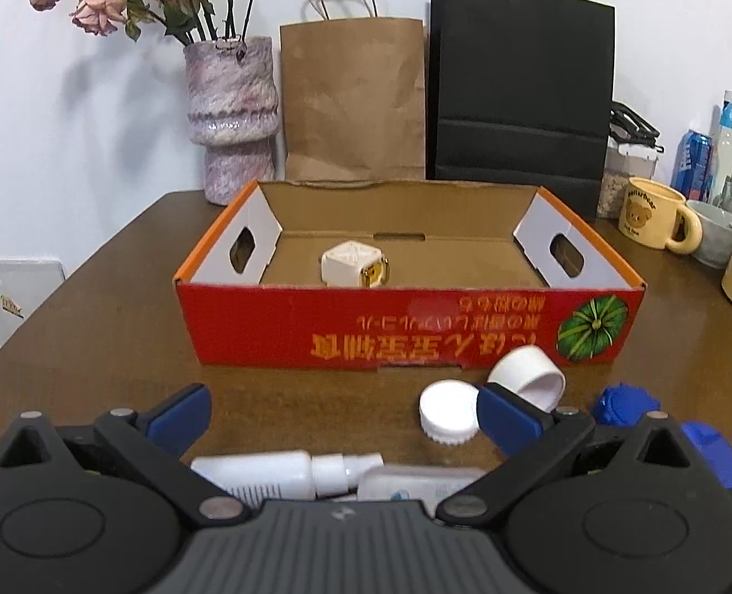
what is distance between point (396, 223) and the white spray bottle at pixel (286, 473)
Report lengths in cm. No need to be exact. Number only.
34
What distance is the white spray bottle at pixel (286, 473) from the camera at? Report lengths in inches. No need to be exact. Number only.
7
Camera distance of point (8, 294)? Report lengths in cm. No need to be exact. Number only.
81
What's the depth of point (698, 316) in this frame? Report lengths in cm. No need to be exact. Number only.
35
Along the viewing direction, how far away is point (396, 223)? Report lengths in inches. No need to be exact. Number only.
19
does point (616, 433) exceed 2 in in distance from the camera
yes
